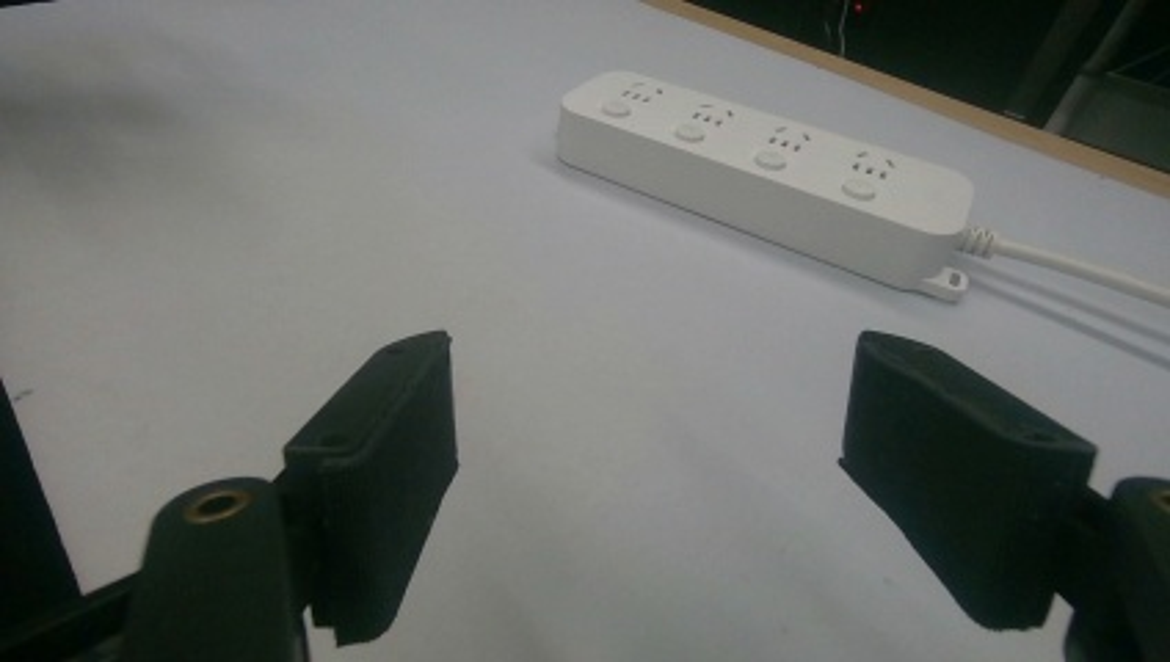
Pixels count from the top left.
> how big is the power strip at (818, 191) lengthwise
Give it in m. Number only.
0.193
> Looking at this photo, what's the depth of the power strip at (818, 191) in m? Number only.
0.263
